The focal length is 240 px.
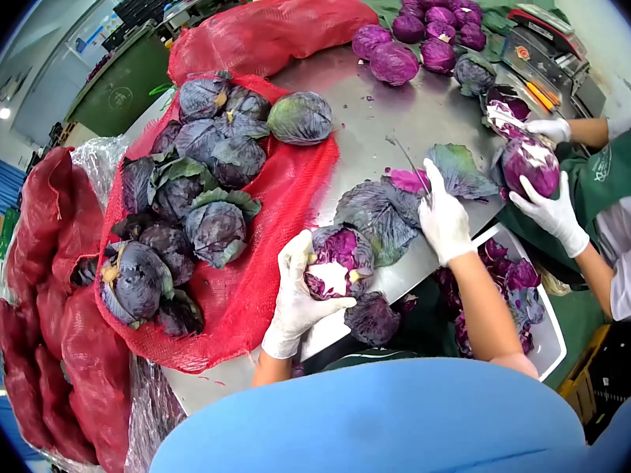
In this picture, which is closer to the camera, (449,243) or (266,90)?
(449,243)

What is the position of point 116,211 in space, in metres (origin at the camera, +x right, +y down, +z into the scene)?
(-0.418, -0.055, 0.381)

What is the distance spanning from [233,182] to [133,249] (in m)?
0.26

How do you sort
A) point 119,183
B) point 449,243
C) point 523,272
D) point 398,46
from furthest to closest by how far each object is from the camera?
point 523,272 → point 398,46 → point 119,183 → point 449,243

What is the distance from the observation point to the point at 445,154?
46.5 centimetres

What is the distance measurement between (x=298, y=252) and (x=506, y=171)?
44.4 centimetres

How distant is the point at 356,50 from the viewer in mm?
568

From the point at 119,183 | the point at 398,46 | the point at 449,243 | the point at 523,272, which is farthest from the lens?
the point at 523,272

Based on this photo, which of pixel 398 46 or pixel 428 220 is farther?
pixel 398 46

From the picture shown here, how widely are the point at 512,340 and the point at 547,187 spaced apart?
29.6 cm

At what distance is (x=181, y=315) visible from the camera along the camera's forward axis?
0.46m

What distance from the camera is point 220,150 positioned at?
479 mm

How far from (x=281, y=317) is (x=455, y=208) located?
1.040 feet

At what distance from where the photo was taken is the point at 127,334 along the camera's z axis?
0.33 meters

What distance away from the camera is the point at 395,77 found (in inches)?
19.56

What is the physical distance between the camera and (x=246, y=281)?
436 millimetres

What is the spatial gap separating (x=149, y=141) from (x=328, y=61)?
0.61 metres

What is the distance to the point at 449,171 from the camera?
0.46 metres

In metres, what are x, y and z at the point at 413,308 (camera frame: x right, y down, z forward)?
(0.219, 0.162, 0.500)

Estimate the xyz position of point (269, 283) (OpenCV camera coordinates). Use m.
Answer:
(-0.082, 0.084, 0.422)

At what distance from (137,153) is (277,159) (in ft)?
1.29

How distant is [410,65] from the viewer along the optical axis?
467 millimetres

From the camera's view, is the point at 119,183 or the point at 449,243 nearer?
the point at 449,243
